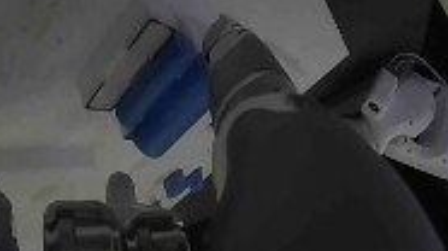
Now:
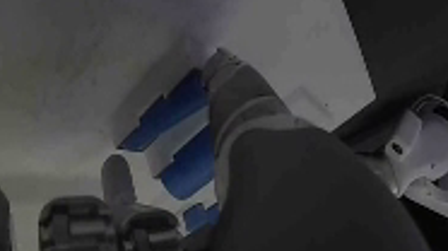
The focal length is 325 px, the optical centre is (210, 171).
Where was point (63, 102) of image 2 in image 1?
[31, 64]
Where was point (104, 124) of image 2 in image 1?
[72, 85]
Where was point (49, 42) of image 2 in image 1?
[12, 3]
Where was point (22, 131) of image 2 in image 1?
out of view
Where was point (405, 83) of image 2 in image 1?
[379, 41]
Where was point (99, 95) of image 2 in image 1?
[65, 55]
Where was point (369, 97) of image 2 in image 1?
[342, 55]
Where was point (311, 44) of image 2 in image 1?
out of view
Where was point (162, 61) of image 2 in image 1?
[124, 17]
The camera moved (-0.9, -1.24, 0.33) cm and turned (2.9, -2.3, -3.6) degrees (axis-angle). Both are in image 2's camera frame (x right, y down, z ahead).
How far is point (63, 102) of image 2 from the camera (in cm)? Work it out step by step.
In image 1: (31, 64)
Lens distortion: too large to triangulate
Estimated depth ≈ 13.0 cm
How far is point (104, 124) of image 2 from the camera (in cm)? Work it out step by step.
In image 1: (72, 85)
Lens distortion: too large to triangulate
Estimated depth ≈ 15.6 cm
